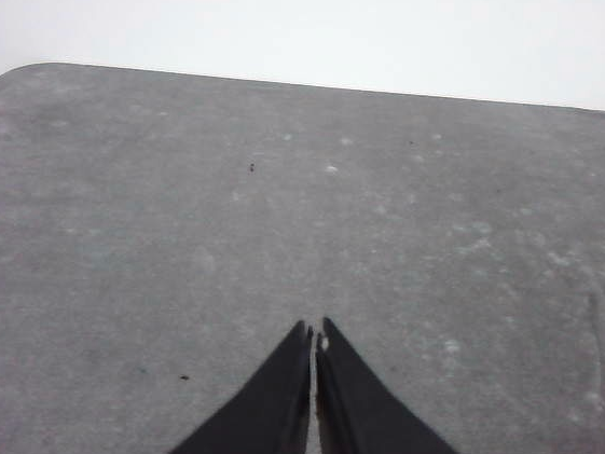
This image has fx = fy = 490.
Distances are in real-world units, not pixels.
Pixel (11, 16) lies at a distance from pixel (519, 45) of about 27 inches.
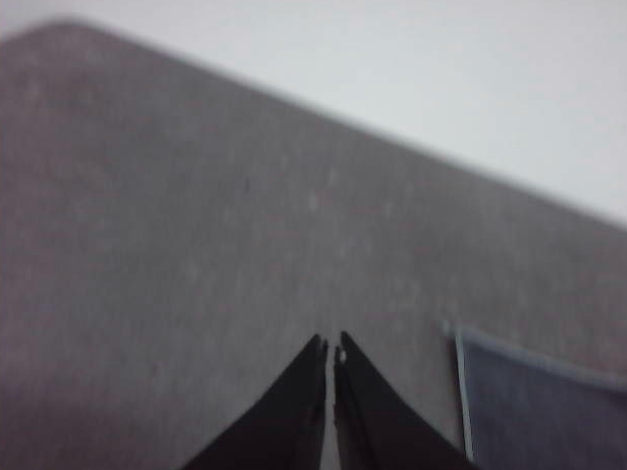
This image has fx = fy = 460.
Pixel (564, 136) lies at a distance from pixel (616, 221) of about 8 inches.
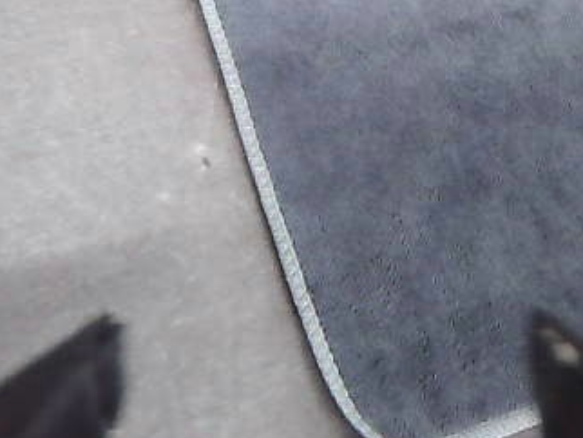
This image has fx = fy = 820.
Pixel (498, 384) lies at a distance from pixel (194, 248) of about 5 inches.
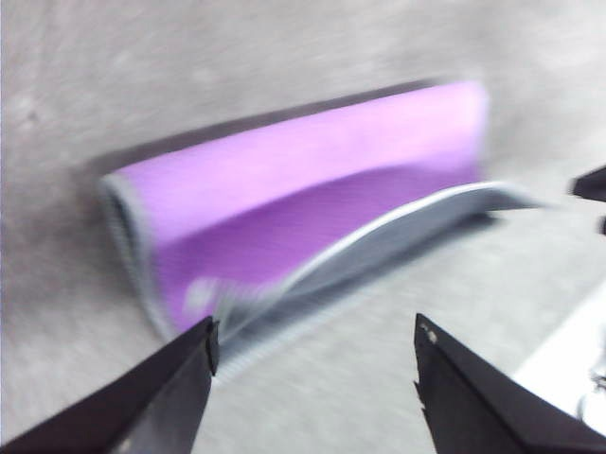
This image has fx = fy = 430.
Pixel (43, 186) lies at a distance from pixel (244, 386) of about 5 inches.
